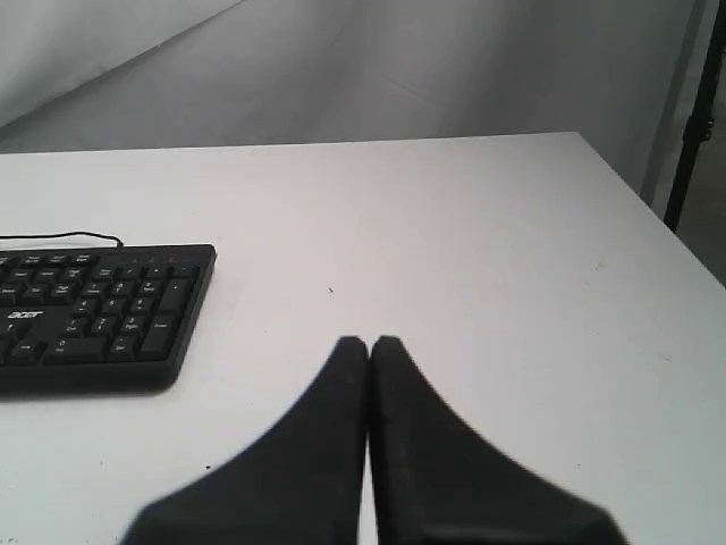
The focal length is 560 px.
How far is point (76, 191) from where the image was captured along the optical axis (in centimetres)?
58.8

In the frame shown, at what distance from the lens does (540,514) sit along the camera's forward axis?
5.4cm

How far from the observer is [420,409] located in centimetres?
8.4

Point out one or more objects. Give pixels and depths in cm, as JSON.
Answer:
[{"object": "dark stand", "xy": [694, 126], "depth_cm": 84.5}]

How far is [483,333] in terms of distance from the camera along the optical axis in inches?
15.60

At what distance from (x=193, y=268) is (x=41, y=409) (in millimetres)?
135

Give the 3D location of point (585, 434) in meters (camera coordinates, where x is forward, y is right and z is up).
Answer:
(0.324, 0.129, -0.106)

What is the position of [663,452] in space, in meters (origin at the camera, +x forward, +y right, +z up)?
(0.313, 0.167, -0.112)

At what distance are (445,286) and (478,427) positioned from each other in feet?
0.45

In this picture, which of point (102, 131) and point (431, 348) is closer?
point (431, 348)

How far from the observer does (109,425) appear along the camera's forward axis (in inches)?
12.98

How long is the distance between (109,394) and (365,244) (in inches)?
9.32

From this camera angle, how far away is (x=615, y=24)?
85.4 centimetres

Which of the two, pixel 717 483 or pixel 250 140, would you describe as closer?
pixel 717 483

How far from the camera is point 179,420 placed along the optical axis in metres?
0.33

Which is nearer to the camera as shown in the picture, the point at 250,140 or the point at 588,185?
the point at 588,185

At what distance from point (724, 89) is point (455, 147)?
0.44 metres

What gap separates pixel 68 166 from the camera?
64.1 cm
